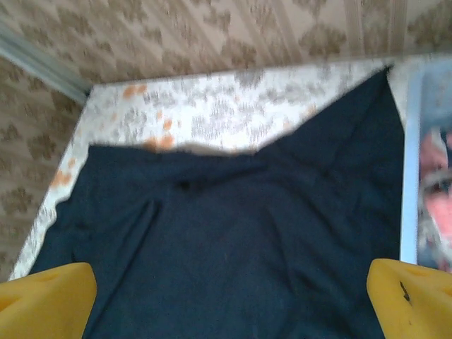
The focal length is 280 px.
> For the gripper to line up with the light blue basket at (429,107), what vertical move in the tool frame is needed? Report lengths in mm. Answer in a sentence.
In the eye-in-hand camera, the up/down gap between the gripper's aim and the light blue basket is 7 mm up.
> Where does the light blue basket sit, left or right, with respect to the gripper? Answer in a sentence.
The side of the gripper that the light blue basket is on is the right.
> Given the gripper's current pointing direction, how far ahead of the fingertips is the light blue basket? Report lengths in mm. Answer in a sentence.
Depth-wise, along the approach, the light blue basket lies in front of the fingers by 227 mm.
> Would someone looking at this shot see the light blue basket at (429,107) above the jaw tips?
Yes.
